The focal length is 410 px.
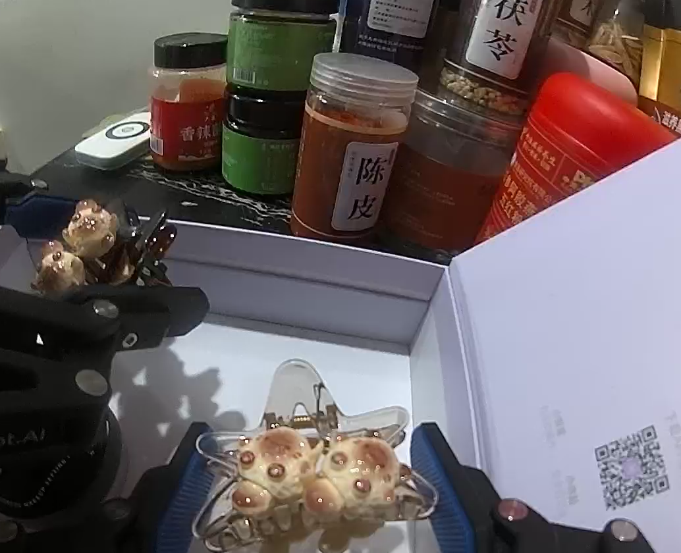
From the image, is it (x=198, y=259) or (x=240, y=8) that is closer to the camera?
(x=198, y=259)

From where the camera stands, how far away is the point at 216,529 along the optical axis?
76mm

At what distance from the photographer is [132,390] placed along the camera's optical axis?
164 millimetres

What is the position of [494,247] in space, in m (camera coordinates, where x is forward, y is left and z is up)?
(0.166, -0.066, 0.014)

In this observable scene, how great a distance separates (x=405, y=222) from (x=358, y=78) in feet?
0.322

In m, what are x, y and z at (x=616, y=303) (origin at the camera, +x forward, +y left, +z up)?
(0.110, -0.090, -0.006)

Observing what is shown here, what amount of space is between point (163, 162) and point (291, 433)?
0.930 feet

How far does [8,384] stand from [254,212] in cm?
23.8

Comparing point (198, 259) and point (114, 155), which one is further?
point (114, 155)

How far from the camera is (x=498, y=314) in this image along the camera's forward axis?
0.143 m

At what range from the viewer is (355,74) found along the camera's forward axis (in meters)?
0.196

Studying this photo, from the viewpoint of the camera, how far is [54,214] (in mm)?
120

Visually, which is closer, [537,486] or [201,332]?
[537,486]

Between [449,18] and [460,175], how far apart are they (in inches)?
4.07

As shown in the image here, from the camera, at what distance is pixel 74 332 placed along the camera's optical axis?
0.254ft

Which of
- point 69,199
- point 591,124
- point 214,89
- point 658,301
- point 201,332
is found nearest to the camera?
point 658,301

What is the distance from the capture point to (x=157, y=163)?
0.997 ft

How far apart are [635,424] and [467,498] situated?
0.055m

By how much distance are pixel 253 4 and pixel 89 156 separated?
7.46 inches

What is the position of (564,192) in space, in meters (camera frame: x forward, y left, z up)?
(0.169, -0.106, 0.042)

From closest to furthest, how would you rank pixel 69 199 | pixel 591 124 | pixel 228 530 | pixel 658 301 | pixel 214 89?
pixel 228 530 < pixel 658 301 < pixel 69 199 < pixel 591 124 < pixel 214 89

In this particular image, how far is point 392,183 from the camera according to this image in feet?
0.808

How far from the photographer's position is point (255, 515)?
7.1cm
